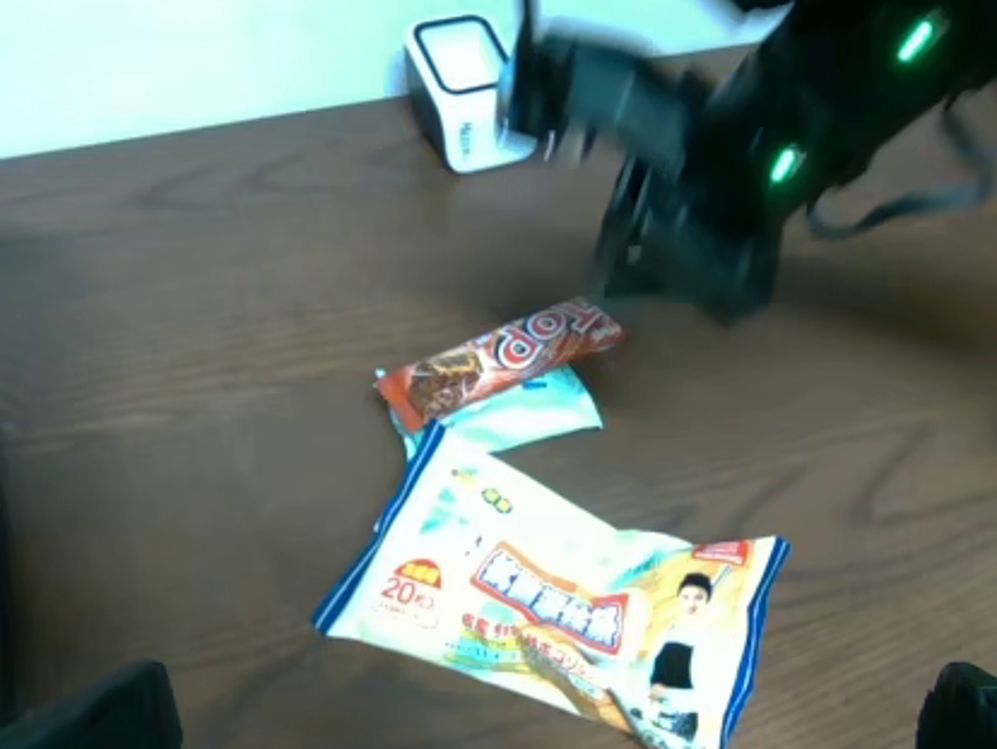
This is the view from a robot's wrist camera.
my fingertips and the snack bag at (x=598, y=617): how far apart? 31.0cm
